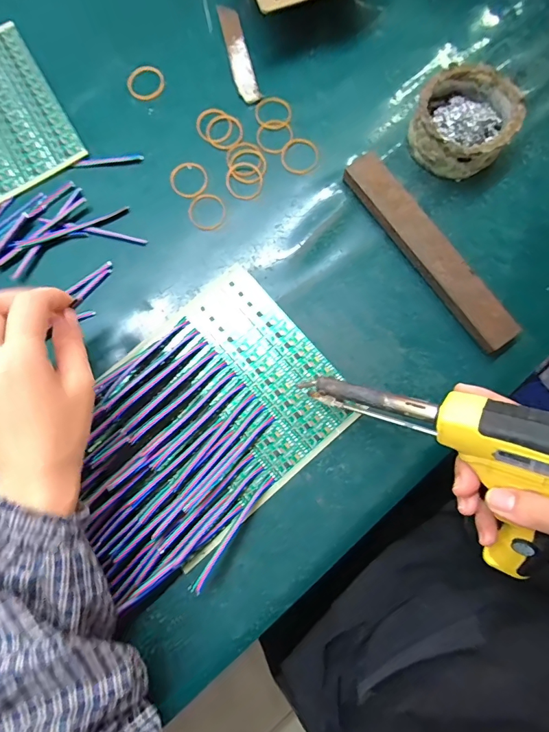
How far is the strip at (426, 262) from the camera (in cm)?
34.8
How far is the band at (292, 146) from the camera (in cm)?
37.2
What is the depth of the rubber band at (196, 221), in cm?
36.5
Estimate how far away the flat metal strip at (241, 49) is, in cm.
38.5
